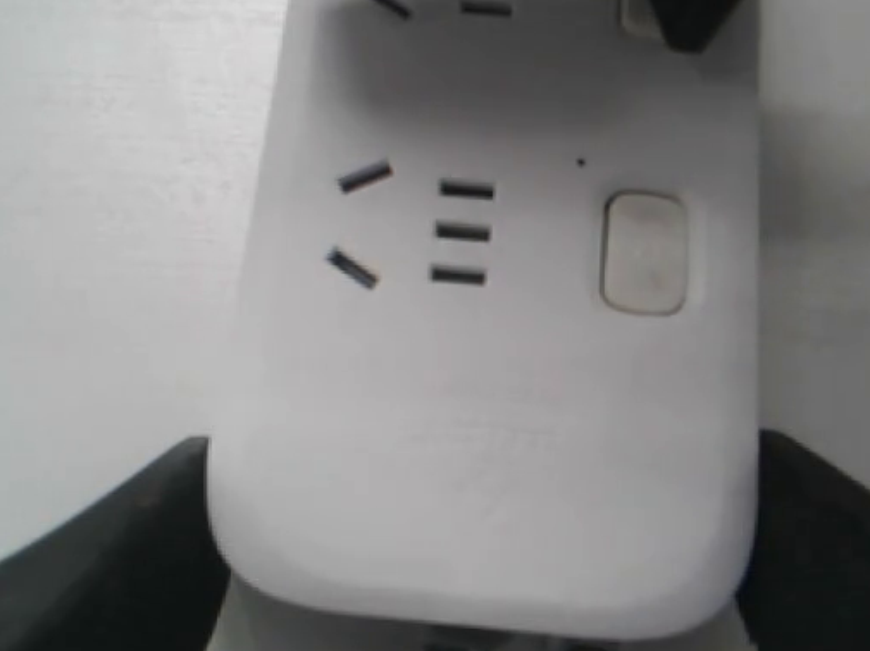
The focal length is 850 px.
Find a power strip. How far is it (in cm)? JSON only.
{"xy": [479, 396], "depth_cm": 10.8}
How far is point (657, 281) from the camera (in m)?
0.11
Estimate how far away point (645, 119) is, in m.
0.12
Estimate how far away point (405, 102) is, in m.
0.12
